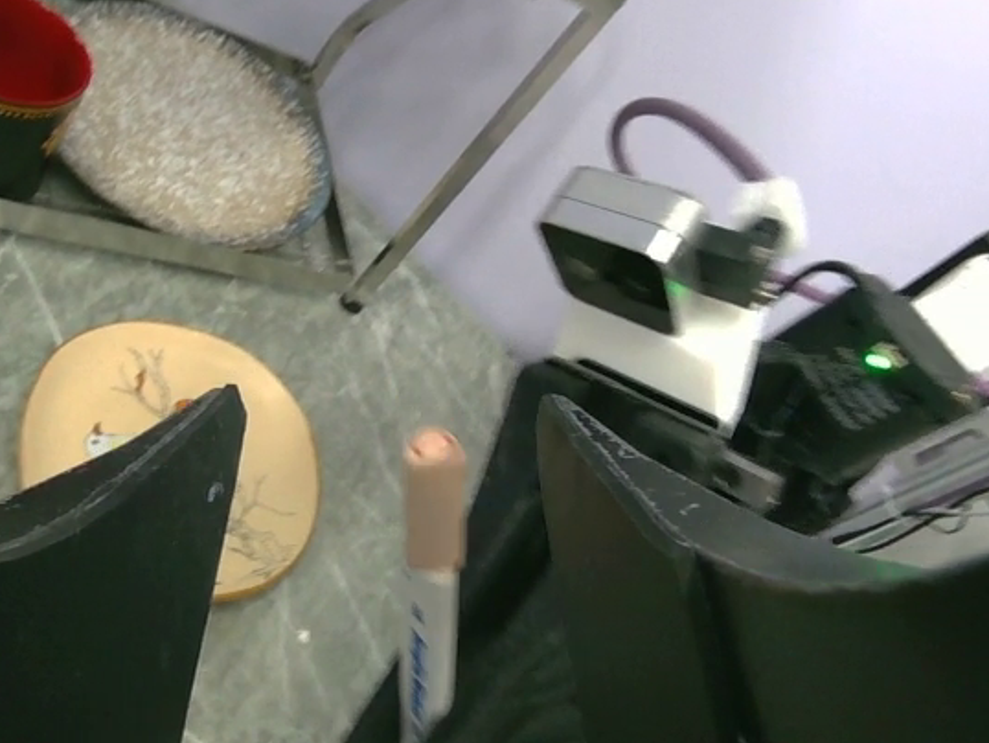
Q1. Straight-line distance, gripper fingertips to the white pen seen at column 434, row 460? I need it in centimetres.
A1. 1.5

Q2. Which way, and how far, should the hand shift sideways to be centered on the bird-painted plate seen at column 120, row 377? I need it in centimetres.
A2. left by 19.9

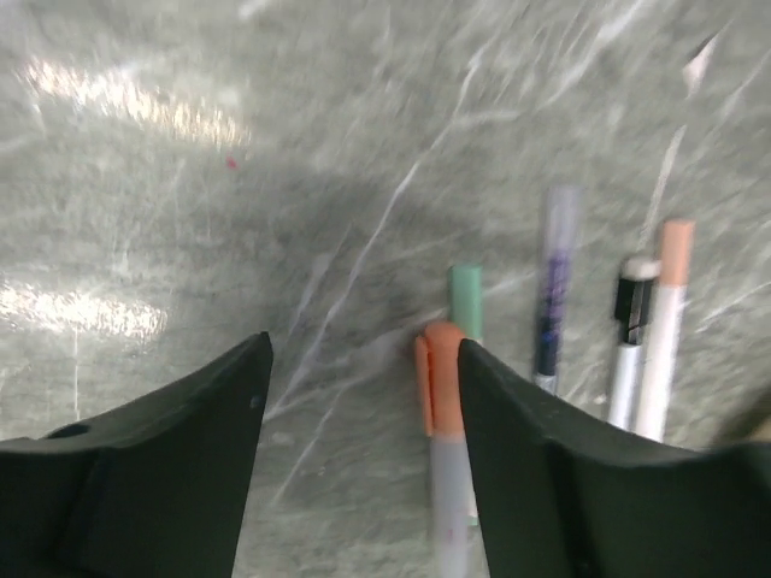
Q3. Straight-line distance, gripper fingertips to the orange cap seen at column 437, row 346? I need it in centimetres.
A3. 4.7

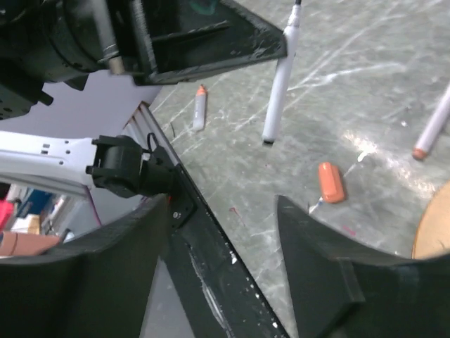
Q4. Straight-line distance, gripper fingertips to the white pen seen at column 291, row 32? I need it in centimetres.
A4. 10.3

